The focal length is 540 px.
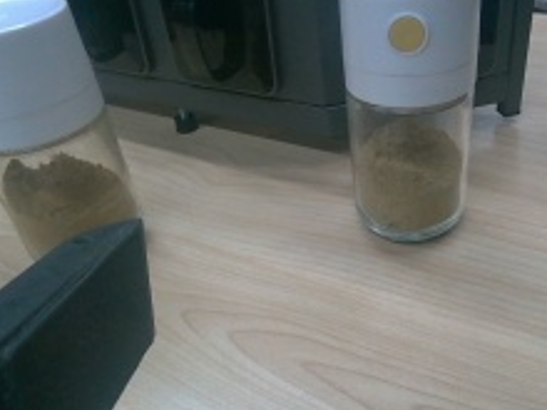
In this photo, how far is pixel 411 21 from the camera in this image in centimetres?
20.2

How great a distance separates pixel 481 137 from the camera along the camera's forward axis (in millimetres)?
341

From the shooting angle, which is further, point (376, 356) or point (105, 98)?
point (105, 98)

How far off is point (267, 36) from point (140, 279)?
24.7 centimetres

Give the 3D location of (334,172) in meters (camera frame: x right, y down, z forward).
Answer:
(0.038, -0.020, 0.333)

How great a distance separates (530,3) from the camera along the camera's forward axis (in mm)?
303

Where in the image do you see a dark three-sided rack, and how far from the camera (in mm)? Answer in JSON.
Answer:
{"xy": [254, 18], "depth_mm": 312}

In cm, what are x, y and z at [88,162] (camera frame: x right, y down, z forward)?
(-8.2, -1.9, 25.5)

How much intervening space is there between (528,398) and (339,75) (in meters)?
0.198

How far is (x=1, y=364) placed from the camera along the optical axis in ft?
0.202

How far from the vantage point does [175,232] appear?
0.307 m

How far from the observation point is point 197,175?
35.4 centimetres

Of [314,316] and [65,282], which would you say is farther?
[314,316]

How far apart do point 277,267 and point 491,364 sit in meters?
0.111

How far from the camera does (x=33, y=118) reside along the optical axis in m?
0.233

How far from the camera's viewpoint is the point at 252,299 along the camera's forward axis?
0.255 metres

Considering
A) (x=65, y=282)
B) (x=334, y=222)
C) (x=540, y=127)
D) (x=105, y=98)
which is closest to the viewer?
(x=65, y=282)

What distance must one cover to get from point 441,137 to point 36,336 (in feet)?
0.660
